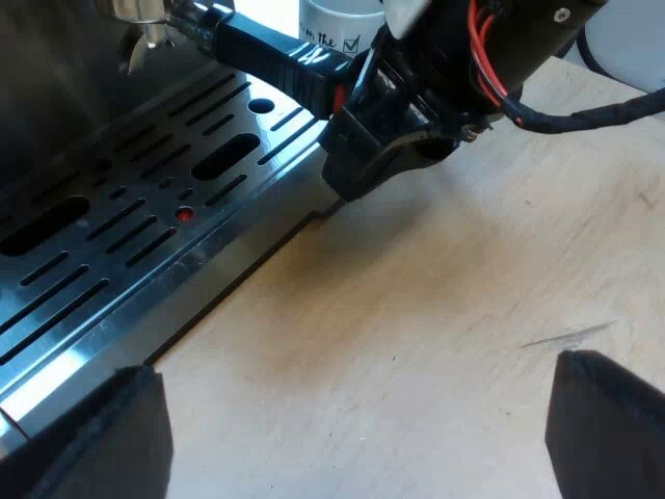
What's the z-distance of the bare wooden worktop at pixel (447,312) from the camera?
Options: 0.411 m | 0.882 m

0.411 m

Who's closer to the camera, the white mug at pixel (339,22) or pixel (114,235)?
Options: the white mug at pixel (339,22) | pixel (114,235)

pixel (114,235)

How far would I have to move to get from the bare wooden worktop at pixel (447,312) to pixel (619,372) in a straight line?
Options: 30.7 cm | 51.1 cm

30.7 cm

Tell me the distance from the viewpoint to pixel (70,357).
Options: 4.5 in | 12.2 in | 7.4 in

12.2 in

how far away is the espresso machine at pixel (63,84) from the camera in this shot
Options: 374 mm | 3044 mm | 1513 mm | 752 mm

374 mm

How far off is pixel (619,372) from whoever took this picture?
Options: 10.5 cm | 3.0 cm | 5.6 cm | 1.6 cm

10.5 cm

